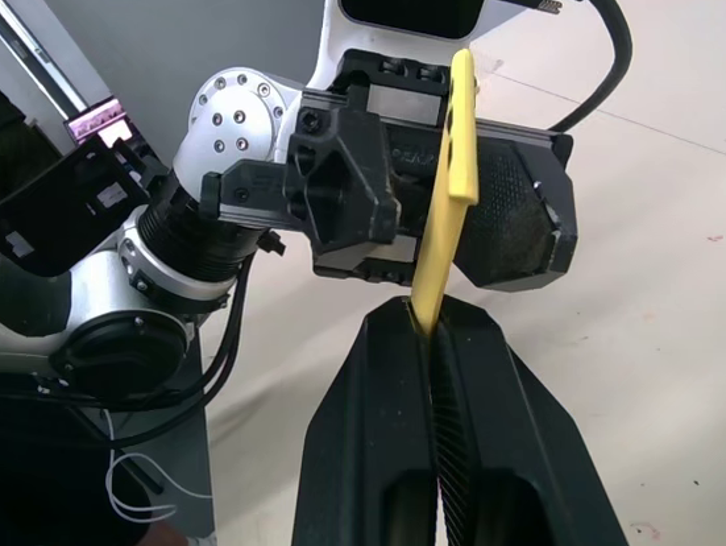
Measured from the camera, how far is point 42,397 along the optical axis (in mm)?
285

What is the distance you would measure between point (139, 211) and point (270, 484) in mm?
174

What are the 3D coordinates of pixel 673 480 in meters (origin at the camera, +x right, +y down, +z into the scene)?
(0.133, 0.089, 0.223)

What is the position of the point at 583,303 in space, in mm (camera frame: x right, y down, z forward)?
(130, 19, 309)

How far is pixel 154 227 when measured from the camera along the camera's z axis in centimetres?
26.5

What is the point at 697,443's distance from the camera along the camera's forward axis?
0.752 feet

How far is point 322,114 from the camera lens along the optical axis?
0.451 ft

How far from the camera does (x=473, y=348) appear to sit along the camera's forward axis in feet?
0.242

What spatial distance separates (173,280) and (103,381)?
72 millimetres

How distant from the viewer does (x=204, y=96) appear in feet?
0.806

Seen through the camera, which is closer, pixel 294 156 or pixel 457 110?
pixel 457 110

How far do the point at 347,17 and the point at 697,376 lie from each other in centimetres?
23.0

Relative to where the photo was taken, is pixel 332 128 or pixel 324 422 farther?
pixel 332 128

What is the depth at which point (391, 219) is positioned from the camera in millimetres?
95

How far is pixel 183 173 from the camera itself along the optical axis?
0.815 ft

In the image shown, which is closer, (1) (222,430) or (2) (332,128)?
(2) (332,128)

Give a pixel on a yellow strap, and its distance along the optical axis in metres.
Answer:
(456,128), 0.080 metres

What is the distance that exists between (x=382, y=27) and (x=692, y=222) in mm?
263
